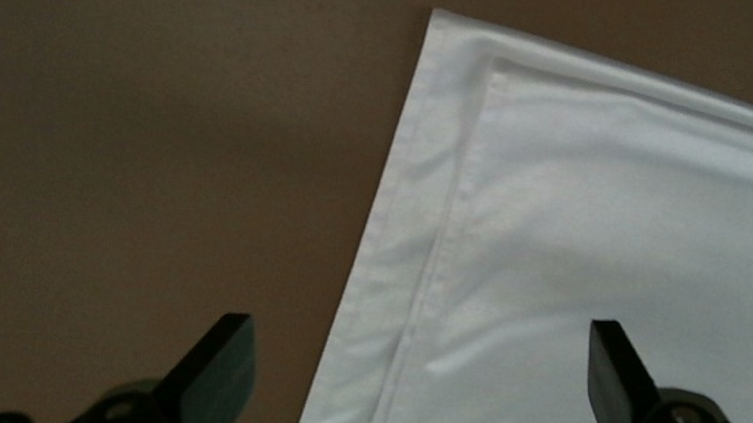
Check the wrist cam and decide if the hand goes up or down to aim at the cloth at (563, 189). Answer in JSON.
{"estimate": "up"}
Along the gripper's pointing direction, how far is the fingertip plane from the cloth (cm)? Answer in JSON.
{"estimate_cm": 17.0}
Relative to my fingertips, how far to the side is the cloth (cm)? Answer in JSON. Count right as positive.
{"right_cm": 7.1}
